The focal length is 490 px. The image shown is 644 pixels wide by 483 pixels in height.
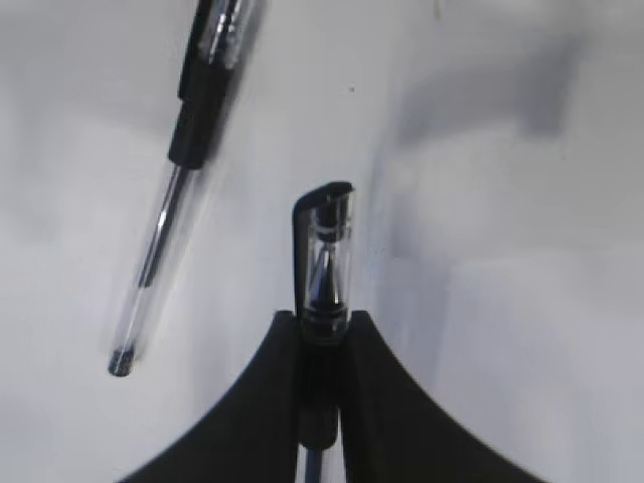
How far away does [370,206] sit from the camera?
150mm

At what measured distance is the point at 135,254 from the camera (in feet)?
0.533

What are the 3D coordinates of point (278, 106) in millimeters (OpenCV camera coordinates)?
(-13, -33, 140)

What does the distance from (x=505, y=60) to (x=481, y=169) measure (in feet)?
0.098

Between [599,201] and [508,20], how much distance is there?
0.191ft

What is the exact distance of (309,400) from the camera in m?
0.111

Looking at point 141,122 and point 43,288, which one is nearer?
point 141,122

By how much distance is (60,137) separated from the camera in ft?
0.487

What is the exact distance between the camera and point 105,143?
148 millimetres

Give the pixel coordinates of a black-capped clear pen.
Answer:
(324, 252)

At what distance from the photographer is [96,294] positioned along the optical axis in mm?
170

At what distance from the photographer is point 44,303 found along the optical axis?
17.3 cm

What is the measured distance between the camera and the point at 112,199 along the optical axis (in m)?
0.155

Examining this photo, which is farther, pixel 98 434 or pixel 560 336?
pixel 98 434

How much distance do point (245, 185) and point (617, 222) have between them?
0.362 ft

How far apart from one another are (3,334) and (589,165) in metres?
0.203

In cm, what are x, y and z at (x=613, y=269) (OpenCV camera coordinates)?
(8.8, 1.4, 15.1)

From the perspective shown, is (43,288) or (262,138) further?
(43,288)
